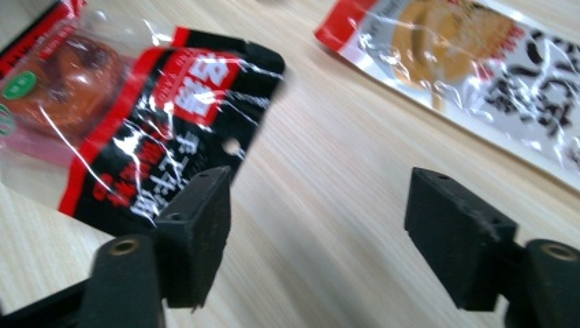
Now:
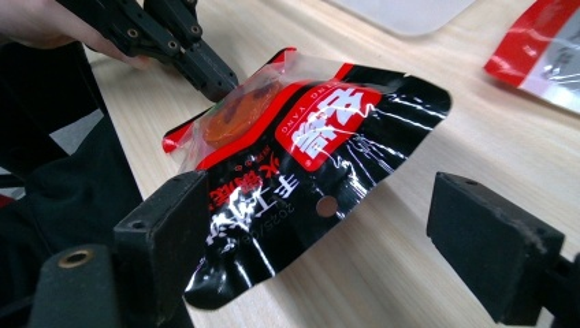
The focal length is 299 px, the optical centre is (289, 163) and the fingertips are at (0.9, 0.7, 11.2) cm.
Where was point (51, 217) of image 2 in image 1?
out of view
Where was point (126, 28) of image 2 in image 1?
out of view
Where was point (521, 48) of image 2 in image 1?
[344, 16]
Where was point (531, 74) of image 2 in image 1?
[348, 41]
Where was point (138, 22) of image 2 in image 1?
out of view
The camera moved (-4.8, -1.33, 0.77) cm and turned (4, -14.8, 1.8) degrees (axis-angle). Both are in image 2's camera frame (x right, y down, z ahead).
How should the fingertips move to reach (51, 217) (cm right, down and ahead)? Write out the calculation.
Match in image 1: out of view, so can't triangulate
Estimated depth ≈ 25.5 cm
Right of the camera ≈ -20.6 cm
Down from the camera ≈ 4.7 cm
Offset = (right, down, depth) - fingertips = (-20.6, 4.7, 25.5) - (0.9, 0.7, 11.2) = (-21.5, 4.0, 14.3) cm
Between the fingers? no
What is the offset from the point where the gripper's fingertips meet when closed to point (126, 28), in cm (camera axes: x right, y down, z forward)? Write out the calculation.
Match in image 1: out of view, so can't triangulate
Estimated depth ≈ 17.9 cm
Right of the camera ≈ -9.9 cm
Down from the camera ≈ -8.3 cm
Offset = (right, down, depth) - fingertips = (-9.9, -8.3, 17.9) - (0.9, 0.7, 11.2) = (-10.8, -9.0, 6.7) cm
Between the fingers? no
